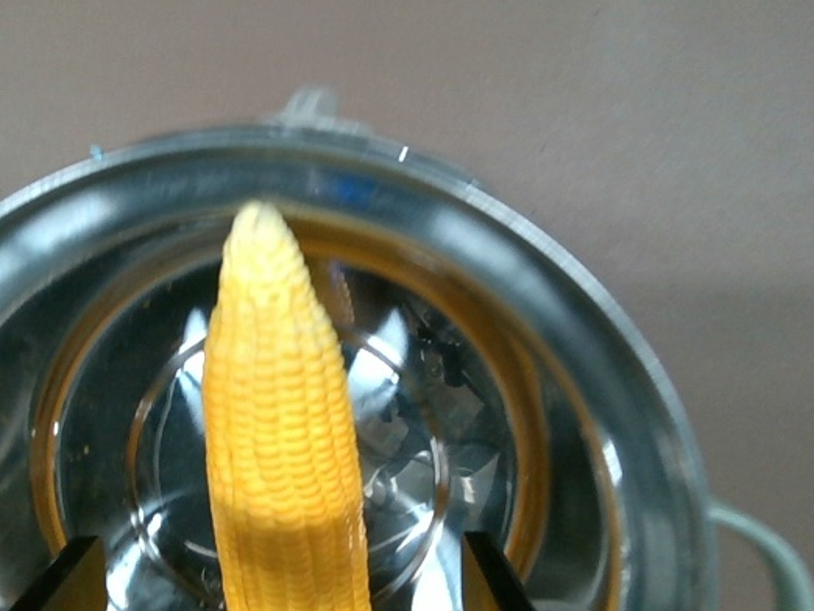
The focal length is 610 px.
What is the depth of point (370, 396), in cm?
22.6
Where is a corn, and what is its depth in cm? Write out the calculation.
Pixel: (286, 494)
Edge pixels: (206, 455), (357, 443)
Span in the image = √((357 − 206)² + (455 − 443)²) = 151 px
Physical span ≈ 4.4 cm
Distance from the camera = focal length × physical span ÷ span in the image = 610 × 4.4 ÷ 151 = 17.8 cm
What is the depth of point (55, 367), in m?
0.202
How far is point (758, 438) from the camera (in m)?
0.269
